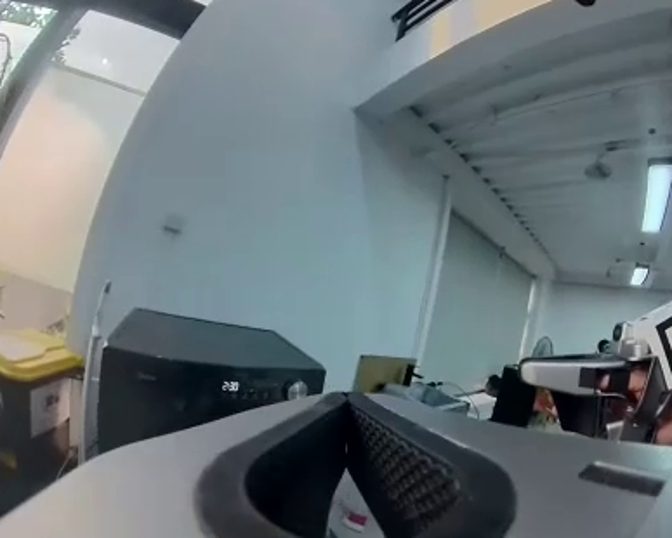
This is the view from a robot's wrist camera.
Where along the depth axis is pixel <205, 44>, counting from the camera in cm? 114
Where along the depth axis is pixel <506, 223>, counting from the camera in cm? 300
Where along the depth axis is pixel <243, 229>, counting from the camera in cm? 138
Where along the depth axis is pixel <106, 221>, counting from the camera in cm? 99
Where along the depth axis is pixel <481, 398>, counting from the camera in cm? 322
Where along the depth axis is pixel <207, 259>, counting from the camera in cm? 128
So how far away from us is pixel <138, 283> in this picture in cm? 110
Estimate the real-world distance between pixel <205, 44> and pixel <106, 221>. Answer in cm. 113
